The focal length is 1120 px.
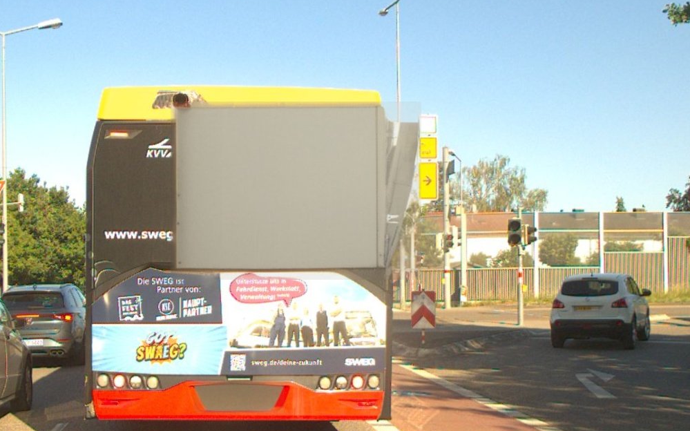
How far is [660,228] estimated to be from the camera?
68090 millimetres

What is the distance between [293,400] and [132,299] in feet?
5.01

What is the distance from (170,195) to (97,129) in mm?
821

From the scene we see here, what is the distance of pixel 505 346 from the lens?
2509 centimetres

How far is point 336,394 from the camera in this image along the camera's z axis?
912 cm

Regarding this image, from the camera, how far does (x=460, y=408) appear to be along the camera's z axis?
44.4 feet

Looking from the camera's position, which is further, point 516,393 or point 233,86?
point 516,393

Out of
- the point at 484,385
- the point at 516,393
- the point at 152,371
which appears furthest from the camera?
the point at 484,385

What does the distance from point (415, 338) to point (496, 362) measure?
5.24 meters

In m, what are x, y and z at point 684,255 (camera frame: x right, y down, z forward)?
(20.00, 2.29, 68.07)

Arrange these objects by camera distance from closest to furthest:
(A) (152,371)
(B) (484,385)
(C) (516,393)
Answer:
(A) (152,371) → (C) (516,393) → (B) (484,385)

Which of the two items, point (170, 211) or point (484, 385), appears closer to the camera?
point (170, 211)

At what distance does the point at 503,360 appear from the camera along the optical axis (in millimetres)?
21495

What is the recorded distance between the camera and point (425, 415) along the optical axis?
12795 mm

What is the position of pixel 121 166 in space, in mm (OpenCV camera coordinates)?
(-1812, -389, 8971)

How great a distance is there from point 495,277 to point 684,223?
1177cm

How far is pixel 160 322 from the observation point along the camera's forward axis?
892cm

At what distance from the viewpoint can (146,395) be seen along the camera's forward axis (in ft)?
29.1

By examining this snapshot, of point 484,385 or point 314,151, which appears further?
point 484,385

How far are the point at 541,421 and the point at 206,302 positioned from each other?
5.06m

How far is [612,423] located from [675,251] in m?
57.9

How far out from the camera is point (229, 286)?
29.4 ft

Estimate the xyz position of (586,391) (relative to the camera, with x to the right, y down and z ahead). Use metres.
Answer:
(3.38, 2.37, 15.95)
